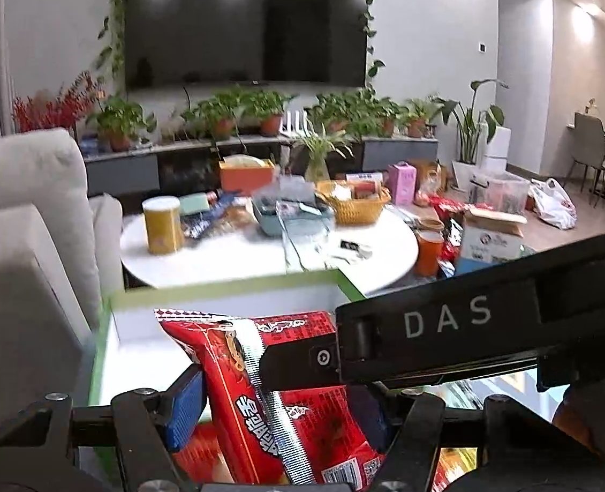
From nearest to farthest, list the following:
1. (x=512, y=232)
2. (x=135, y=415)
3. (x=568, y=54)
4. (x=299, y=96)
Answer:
(x=135, y=415) → (x=512, y=232) → (x=299, y=96) → (x=568, y=54)

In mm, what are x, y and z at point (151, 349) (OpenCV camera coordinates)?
(-172, 116, 425)

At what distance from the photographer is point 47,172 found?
410 mm

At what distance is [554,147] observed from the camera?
149.09 inches

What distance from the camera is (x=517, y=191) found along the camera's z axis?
2685 millimetres

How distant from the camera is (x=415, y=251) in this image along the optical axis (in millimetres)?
962

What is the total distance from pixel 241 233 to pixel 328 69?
1.973m

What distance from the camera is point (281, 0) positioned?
7.352 feet

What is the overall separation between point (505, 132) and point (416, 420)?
360.3 centimetres

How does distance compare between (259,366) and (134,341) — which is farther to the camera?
(134,341)

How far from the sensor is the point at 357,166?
8.935ft

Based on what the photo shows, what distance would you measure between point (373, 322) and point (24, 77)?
2.588 meters

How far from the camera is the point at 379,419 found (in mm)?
99

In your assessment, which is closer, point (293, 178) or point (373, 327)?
point (373, 327)

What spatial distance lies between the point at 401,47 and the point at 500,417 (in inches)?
123.11

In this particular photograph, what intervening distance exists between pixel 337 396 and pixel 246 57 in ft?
8.309

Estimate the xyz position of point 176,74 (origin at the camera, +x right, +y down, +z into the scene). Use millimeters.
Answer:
(-743, -1053, 2201)

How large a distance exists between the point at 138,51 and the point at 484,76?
9.315 feet

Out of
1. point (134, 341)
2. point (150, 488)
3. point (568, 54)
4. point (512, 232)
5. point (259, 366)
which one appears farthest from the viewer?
point (568, 54)

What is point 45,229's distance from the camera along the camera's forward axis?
1.263 ft

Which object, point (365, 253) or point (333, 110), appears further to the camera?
point (333, 110)

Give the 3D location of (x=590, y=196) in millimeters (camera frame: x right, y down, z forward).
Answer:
(3216, -614, 3619)

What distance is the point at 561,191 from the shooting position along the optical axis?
8.523 ft
